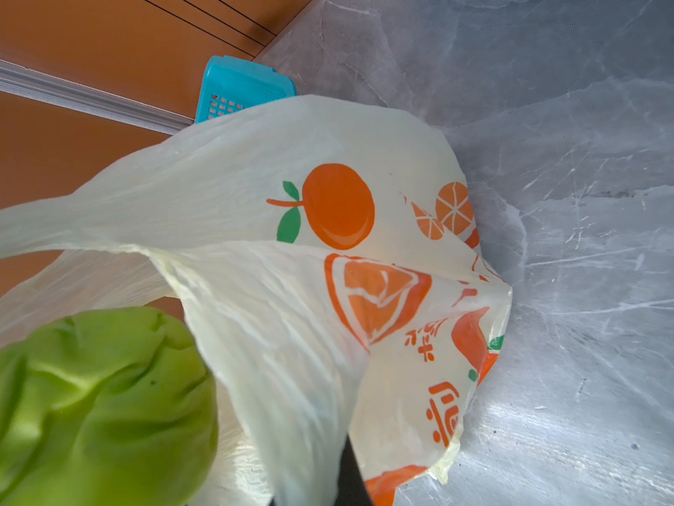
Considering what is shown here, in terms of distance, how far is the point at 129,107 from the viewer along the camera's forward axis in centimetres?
67.1

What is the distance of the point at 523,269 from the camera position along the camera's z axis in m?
0.259

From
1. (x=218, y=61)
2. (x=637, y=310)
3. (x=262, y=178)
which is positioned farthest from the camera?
(x=218, y=61)

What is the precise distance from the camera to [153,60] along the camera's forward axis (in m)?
0.545

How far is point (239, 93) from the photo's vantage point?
47.0 centimetres

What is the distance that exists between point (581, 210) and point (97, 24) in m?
0.721

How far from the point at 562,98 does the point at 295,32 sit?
15.82 inches

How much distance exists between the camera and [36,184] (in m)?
0.556

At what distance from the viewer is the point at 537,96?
252mm

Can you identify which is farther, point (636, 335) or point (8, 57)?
point (8, 57)

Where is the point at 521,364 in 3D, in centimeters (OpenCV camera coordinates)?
(16.2, 9.2, 26.1)

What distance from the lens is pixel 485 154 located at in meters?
0.279

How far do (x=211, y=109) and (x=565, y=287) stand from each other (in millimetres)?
525

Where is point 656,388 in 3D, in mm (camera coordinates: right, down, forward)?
(220, 87, 210)

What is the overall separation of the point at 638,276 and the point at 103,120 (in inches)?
37.18

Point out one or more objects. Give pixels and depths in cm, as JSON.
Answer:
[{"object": "plastic bag", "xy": [276, 210], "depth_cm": 13.0}]

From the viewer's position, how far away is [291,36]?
1.531 ft

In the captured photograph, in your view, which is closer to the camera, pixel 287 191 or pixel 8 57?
pixel 287 191
